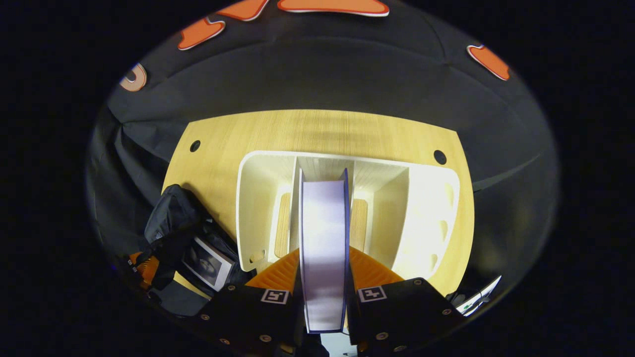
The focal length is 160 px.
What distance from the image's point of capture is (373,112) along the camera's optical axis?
428mm

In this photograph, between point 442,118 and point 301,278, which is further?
point 442,118

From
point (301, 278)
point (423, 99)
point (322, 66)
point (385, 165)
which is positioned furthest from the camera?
point (423, 99)

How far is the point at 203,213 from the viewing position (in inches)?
14.21

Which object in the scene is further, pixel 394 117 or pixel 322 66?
pixel 394 117

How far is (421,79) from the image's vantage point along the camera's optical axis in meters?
0.22

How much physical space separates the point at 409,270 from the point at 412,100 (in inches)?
17.22

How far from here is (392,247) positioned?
0.23 meters

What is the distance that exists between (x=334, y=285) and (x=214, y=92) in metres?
0.54

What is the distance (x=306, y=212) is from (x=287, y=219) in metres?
0.26

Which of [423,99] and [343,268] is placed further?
[423,99]

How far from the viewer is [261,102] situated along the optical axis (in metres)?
0.41

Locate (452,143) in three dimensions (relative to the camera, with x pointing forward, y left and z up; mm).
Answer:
(406, -482, 163)

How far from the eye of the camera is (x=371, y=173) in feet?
0.81

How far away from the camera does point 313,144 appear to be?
424mm

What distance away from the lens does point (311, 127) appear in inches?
17.38

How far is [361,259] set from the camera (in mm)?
114

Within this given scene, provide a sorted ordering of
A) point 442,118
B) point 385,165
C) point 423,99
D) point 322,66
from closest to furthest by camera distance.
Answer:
1. point 385,165
2. point 322,66
3. point 423,99
4. point 442,118

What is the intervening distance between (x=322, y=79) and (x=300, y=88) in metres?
0.07

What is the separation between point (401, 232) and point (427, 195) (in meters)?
0.08

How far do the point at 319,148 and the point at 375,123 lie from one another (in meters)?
0.20

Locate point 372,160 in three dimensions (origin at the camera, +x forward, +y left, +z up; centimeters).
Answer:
(20.2, -7.2, 3.3)

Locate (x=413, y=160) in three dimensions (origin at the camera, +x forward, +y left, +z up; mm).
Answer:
(394, -274, 71)
